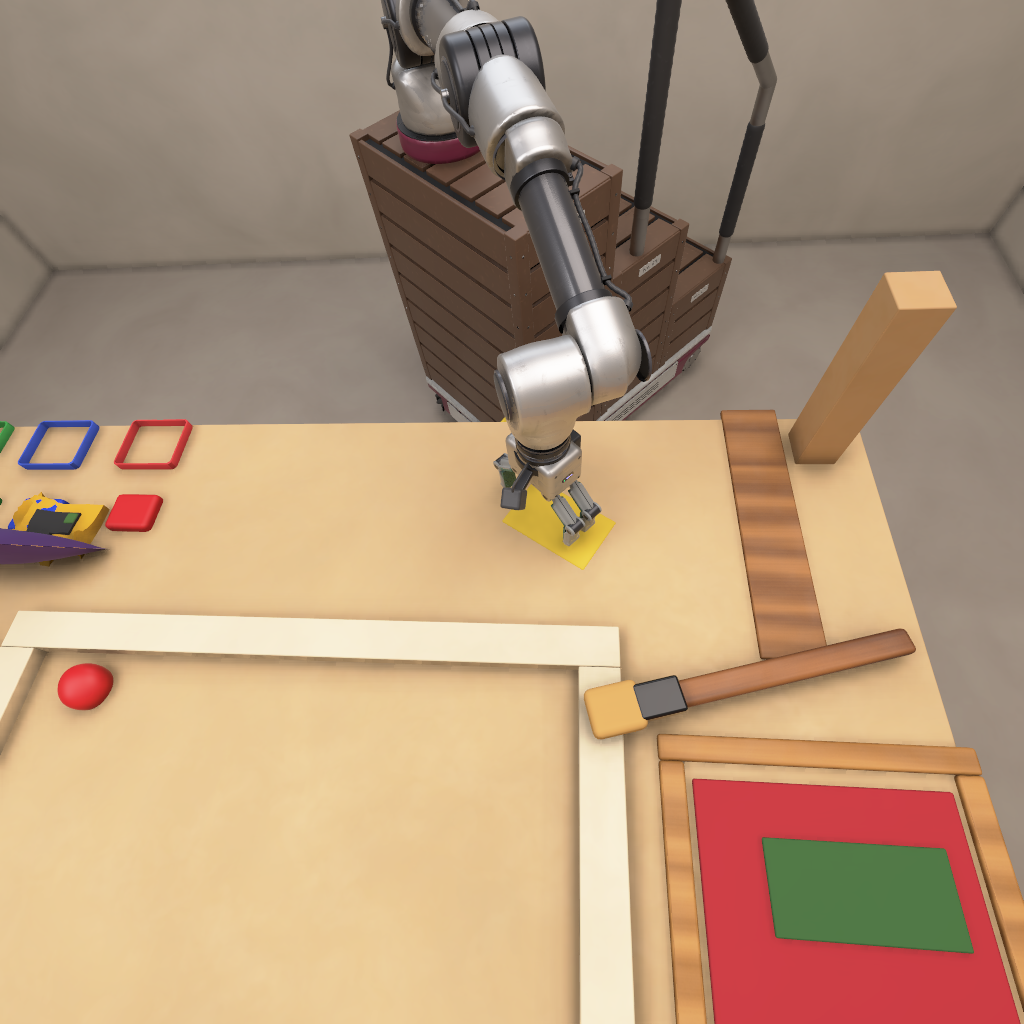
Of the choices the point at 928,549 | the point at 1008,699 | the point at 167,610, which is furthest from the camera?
the point at 928,549

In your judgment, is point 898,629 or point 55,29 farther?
point 55,29

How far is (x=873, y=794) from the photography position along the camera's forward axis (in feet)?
1.92

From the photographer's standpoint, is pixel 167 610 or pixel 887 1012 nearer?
pixel 887 1012

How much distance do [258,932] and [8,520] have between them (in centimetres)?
73.3

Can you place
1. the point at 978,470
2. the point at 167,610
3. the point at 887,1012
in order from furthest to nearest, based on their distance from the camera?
the point at 978,470 > the point at 167,610 > the point at 887,1012

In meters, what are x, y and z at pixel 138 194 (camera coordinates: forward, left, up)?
(2.071, 1.413, 1.202)

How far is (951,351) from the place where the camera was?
178.4 cm

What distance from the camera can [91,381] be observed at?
205.1cm

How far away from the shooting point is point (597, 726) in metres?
0.60

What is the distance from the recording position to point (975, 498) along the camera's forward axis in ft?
5.03

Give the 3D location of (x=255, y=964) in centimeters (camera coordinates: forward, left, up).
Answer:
(56.3, 26.4, -46.6)

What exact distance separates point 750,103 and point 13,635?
2237mm

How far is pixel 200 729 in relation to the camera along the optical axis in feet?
2.23

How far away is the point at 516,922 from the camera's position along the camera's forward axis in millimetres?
562

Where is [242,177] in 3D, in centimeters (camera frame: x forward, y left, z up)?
(199.3, 98.1, 121.8)

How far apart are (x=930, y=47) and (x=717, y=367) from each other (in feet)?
3.33

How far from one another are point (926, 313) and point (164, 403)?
2194 millimetres

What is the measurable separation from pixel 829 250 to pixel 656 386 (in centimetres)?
101.9

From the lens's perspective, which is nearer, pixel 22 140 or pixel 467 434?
pixel 467 434

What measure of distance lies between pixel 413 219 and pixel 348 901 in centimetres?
114.9

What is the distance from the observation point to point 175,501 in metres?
0.85

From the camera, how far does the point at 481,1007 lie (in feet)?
1.75
